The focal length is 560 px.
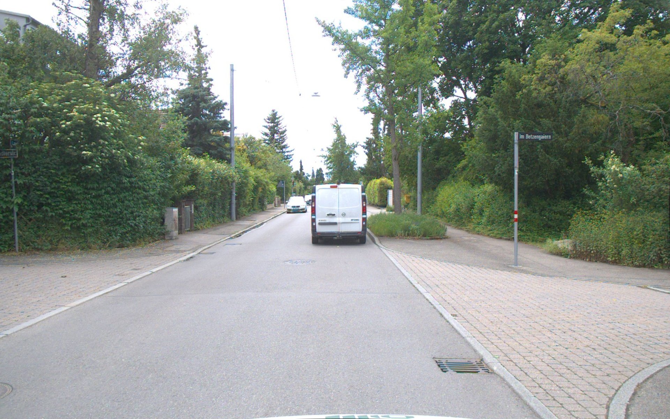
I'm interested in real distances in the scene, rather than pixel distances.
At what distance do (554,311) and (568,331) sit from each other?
57.3 inches

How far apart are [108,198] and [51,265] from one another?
10.9ft

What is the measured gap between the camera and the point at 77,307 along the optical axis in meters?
8.48

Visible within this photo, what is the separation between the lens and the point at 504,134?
20230 millimetres

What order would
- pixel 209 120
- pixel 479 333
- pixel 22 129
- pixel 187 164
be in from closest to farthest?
1. pixel 479 333
2. pixel 22 129
3. pixel 187 164
4. pixel 209 120

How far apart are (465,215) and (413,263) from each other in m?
12.6

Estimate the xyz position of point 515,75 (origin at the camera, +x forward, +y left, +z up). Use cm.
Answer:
(2066, -642, 458)

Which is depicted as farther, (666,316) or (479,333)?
(666,316)

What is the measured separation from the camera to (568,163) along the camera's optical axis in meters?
20.2

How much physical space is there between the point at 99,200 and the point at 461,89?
2658cm

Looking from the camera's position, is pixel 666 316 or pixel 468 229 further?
pixel 468 229

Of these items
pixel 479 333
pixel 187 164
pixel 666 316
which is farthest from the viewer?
pixel 187 164

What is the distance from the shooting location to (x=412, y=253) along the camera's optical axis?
15893 mm

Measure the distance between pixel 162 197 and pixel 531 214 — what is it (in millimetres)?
13269

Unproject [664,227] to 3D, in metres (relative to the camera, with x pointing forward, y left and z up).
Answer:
(14.84, -8.53, -0.53)

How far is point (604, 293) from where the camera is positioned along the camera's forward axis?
10759mm

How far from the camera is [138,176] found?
17.2 meters

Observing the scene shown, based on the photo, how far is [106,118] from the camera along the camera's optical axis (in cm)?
1506

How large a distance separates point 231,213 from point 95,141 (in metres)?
20.0

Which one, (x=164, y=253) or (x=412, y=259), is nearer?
(x=412, y=259)

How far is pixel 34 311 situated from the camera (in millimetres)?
8055

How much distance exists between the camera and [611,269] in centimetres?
1423

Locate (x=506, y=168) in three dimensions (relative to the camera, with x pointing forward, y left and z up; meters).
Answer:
(20.25, -5.95, 1.28)
